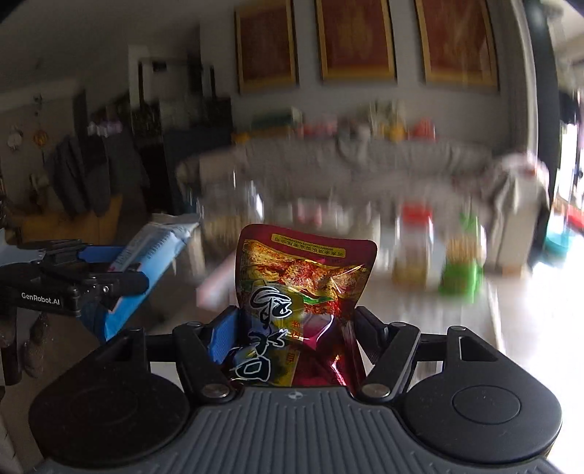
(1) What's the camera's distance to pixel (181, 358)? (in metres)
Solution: 0.07 m
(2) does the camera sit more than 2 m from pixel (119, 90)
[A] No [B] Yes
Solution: B
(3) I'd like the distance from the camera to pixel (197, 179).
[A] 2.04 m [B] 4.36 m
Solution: A
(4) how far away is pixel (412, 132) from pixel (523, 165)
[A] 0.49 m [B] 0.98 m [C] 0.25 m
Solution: B
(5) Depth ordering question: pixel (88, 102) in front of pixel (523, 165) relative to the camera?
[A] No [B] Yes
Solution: A
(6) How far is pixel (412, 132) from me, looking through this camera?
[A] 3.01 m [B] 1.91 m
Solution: B
